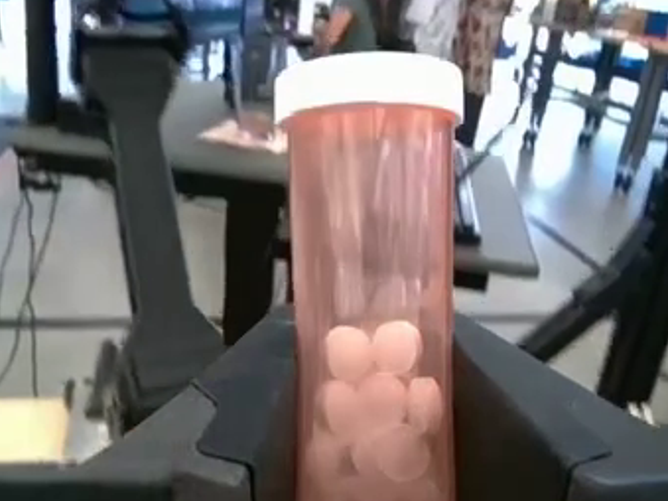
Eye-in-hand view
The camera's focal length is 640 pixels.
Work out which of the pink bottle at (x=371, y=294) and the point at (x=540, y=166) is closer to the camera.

pink bottle at (x=371, y=294)

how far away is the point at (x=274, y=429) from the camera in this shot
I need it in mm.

74

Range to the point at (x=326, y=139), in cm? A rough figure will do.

9

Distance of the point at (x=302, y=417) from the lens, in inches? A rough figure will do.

3

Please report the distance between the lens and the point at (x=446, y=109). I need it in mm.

88

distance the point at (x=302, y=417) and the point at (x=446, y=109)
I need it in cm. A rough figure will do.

5

